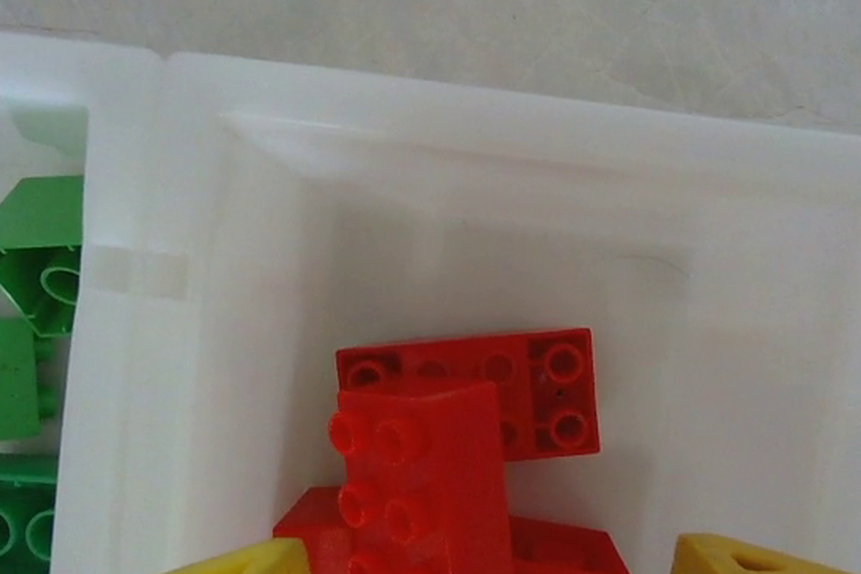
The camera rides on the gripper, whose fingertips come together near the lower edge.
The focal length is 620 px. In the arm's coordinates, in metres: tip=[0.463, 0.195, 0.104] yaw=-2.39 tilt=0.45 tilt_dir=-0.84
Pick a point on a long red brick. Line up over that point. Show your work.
Long red brick: pixel (424, 543)
Spot straight below the gripper: (486, 499)
Gap right in the image ≈ -0.013 m
Gap up in the image ≈ -0.008 m
Image right, in the arm's axes = (cos(yaw), sin(yaw)) = (cos(-2.39), sin(-2.39)) = (-0.731, -0.683)
Image up, in the arm's axes = (-sin(yaw), cos(yaw)) = (0.683, -0.731)
Move = gap right · image right + gap up · image up = -0.013 · (-0.731, -0.683) + (-0.008) · (0.683, -0.731) = (0.004, 0.015) m
New position = tip + move = (0.463, 0.195) + (0.004, 0.015) = (0.467, 0.210) m
Length of the move = √(0.004² + 0.015²) = 0.016 m
Lined up already (within 0.02 m)? 0.016 < 0.02, so yes
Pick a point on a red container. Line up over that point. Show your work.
Red container: pixel (741, 319)
Spot straight below the gripper: (486, 499)
Gap right in the image ≈ 0.072 m
Gap up in the image ≈ 0.038 m
Image right, in the arm's axes = (cos(yaw), sin(yaw)) = (cos(-2.39), sin(-2.39)) = (-0.731, -0.683)
Image up, in the arm's axes = (-sin(yaw), cos(yaw)) = (0.683, -0.731)
Move = gap right · image right + gap up · image up = 0.072 · (-0.731, -0.683) + 0.038 · (0.683, -0.731) = (-0.027, -0.077) m
New position = tip + move = (0.463, 0.195) + (-0.027, -0.077) = (0.436, 0.118) m
Length of the move = √((-0.027)² + (-0.077)²) = 0.082 m
Lined up already (within 0.02 m)? 0.082 ≥ 0.02, so no
